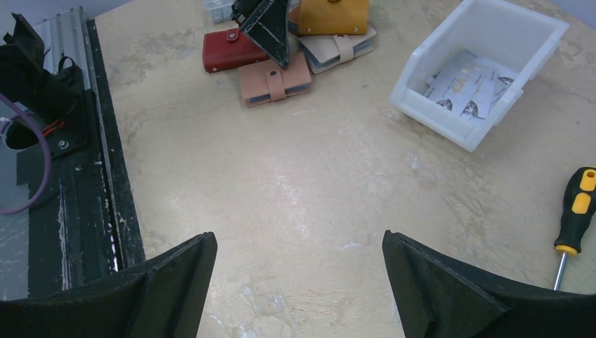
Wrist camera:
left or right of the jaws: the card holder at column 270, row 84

Left for the card holder at column 270, row 84.

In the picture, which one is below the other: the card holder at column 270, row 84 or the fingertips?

The fingertips appear below the card holder at column 270, row 84 in the picture.

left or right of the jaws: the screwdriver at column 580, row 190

Right for the screwdriver at column 580, row 190.

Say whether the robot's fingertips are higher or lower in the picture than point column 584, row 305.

The robot's fingertips are higher in the picture.

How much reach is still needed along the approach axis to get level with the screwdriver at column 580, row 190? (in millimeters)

I'd say 135 millimeters.

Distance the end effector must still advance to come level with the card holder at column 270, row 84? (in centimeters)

The card holder at column 270, row 84 is 33 centimeters ahead.

